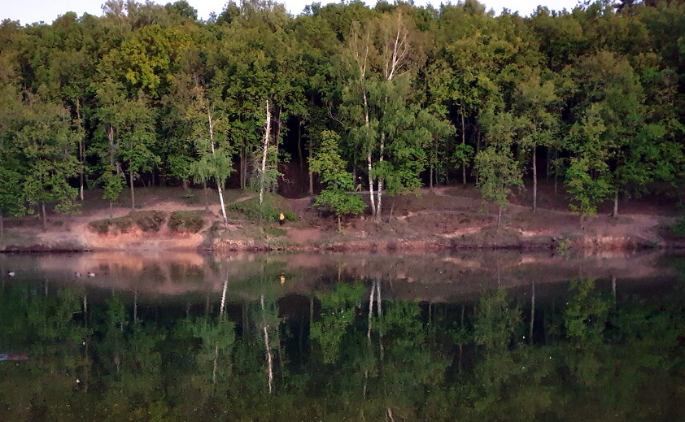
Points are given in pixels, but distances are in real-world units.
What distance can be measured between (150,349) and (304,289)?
38.7ft

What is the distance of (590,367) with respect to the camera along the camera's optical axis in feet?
60.3

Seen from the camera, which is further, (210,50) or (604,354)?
(210,50)

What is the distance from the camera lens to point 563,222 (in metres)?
47.8

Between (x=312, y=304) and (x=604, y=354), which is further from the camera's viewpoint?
(x=312, y=304)

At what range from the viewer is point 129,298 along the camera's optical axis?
27.9 m

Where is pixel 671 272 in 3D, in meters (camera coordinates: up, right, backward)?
(-2.88, 15.22, -35.70)

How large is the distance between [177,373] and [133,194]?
1290 inches

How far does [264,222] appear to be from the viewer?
159 feet

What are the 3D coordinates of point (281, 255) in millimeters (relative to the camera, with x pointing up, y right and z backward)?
(-2702, -3668, -44772)

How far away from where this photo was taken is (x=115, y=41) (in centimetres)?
5720

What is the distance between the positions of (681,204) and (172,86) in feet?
112

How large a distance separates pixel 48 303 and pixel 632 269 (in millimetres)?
27047

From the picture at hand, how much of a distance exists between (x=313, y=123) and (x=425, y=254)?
13905mm

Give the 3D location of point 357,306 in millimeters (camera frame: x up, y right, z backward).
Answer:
(-3476, 538, -27228)

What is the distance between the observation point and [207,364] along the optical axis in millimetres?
18364

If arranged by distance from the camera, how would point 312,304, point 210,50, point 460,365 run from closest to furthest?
1. point 460,365
2. point 312,304
3. point 210,50

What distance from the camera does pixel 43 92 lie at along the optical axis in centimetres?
5115

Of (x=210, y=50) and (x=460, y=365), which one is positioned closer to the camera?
(x=460, y=365)

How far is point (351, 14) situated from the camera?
6108 cm

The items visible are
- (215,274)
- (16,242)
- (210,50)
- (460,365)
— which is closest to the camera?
(460,365)

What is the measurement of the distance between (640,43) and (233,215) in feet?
103

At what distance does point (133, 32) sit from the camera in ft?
189
